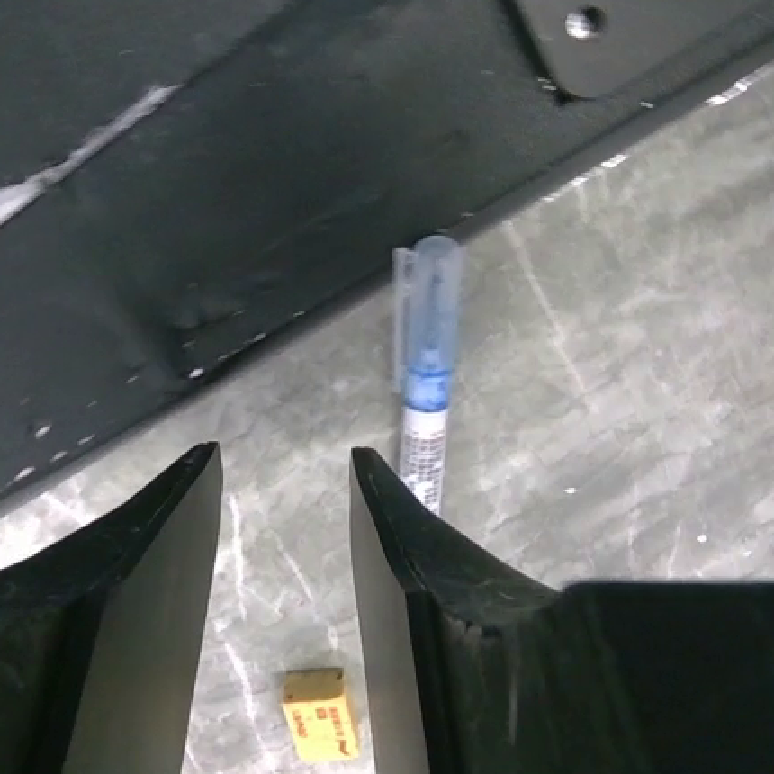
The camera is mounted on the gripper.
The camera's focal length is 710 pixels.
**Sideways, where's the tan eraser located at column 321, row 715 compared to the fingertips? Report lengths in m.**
0.01m right, roughly.

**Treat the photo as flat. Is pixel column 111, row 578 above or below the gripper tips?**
Pixel column 111, row 578 appears below the gripper tips in the photo.

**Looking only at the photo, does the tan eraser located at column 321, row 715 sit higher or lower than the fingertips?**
In the photo, the tan eraser located at column 321, row 715 appears lower than the fingertips.

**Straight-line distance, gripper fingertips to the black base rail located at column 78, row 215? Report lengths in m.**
About 0.08m.

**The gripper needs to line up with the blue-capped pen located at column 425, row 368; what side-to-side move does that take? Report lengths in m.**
Should be 0.03m right.

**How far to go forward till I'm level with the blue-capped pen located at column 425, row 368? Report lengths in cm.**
Approx. 3cm.

